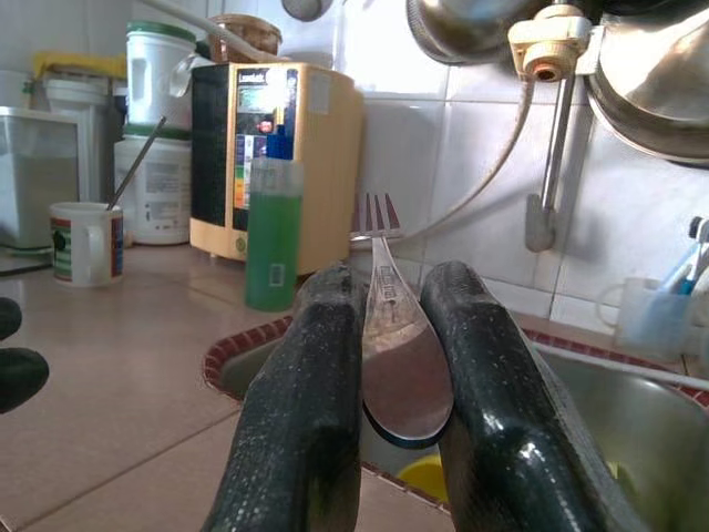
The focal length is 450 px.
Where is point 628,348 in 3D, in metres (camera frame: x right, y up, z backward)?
(0.304, -0.096, -0.491)

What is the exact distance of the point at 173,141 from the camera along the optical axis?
2.389ft

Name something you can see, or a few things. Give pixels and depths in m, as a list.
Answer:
- fork (391,331): 0.085 m

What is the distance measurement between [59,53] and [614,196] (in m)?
0.947

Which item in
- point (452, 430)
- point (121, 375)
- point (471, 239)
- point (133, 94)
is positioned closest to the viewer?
point (452, 430)

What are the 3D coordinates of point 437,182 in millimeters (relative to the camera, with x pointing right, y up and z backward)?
(120, 114, -645)

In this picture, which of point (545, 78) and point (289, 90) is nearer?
point (545, 78)

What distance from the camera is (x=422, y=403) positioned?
0.236ft

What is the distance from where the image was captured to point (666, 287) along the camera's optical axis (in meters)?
0.460

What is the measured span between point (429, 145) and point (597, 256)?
0.269m

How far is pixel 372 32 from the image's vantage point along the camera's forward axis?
0.676m

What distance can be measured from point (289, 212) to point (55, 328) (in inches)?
9.78

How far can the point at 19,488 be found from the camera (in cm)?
22.5

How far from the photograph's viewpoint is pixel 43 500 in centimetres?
21.9

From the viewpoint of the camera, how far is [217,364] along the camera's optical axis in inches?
15.33

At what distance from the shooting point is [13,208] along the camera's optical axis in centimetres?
62.6

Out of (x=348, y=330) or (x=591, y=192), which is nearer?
(x=348, y=330)

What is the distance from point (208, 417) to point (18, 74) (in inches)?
34.25
